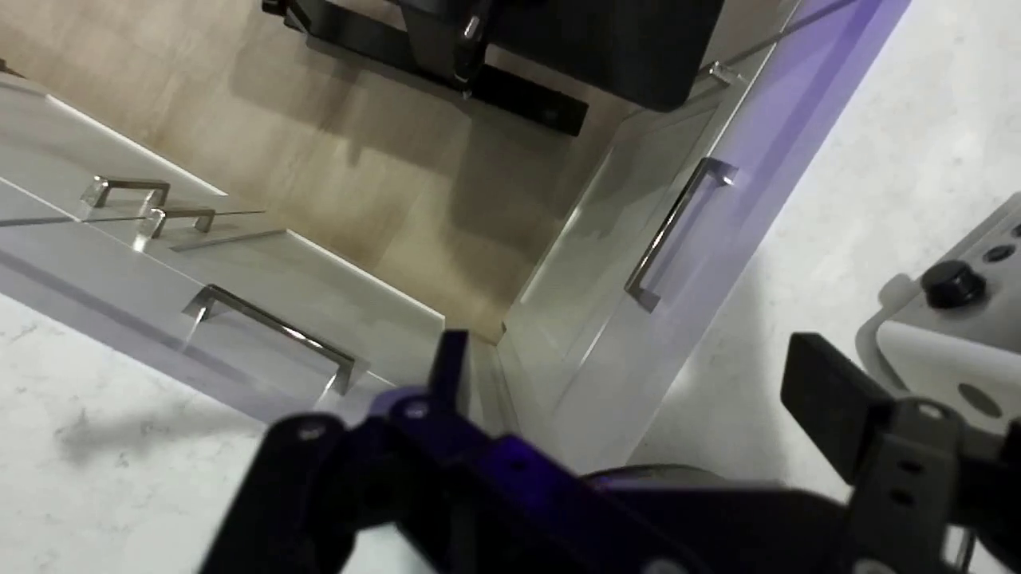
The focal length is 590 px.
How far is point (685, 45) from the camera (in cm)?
53.5
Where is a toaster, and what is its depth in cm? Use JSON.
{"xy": [941, 355], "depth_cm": 31.3}
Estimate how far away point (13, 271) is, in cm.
36.3
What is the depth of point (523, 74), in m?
1.22
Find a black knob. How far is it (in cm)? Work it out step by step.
Position in the image: (953, 285)
Endpoints: (949, 261), (957, 308)
Span in pixels = √((957 − 949)² + (308 − 261)²) = 48 px
Physical span ≈ 2.7 cm
Distance from the camera = focal length × physical span ÷ span in pixels = 590 × 2.7 ÷ 48 = 33.2 cm
